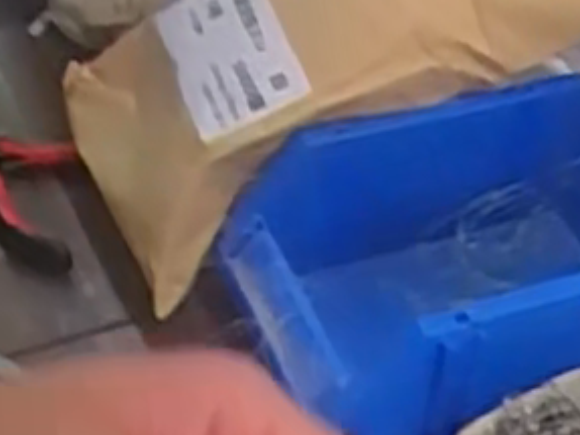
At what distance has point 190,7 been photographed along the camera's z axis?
585 mm

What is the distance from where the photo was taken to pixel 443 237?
59.6cm

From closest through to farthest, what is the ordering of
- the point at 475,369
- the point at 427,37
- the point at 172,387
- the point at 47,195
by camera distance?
1. the point at 172,387
2. the point at 475,369
3. the point at 427,37
4. the point at 47,195

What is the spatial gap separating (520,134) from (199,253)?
0.497ft

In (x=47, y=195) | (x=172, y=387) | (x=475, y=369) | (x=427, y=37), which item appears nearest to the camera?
(x=172, y=387)

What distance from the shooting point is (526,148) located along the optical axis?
0.583 m

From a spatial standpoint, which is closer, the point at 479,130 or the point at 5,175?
the point at 479,130

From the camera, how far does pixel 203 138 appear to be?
1.785 feet

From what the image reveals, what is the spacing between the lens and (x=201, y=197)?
0.540 meters

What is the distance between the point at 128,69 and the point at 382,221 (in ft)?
0.449

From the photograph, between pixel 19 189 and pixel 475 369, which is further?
pixel 19 189

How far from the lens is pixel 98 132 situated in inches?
24.00

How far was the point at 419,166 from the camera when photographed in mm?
577

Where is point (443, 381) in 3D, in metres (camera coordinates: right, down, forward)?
(0.058, 0.062, 0.492)

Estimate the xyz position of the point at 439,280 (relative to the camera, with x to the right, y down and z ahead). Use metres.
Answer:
(0.068, 0.028, 0.597)

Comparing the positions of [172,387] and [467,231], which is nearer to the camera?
[172,387]

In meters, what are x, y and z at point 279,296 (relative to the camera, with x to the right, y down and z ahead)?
(-0.004, 0.032, 0.543)

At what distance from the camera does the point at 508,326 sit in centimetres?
48.6

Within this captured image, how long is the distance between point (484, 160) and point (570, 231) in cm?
5.2

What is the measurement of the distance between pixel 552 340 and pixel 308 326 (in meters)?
0.094

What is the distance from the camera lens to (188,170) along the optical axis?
0.535m

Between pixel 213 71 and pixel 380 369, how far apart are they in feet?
0.489

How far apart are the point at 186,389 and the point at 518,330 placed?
0.731 feet
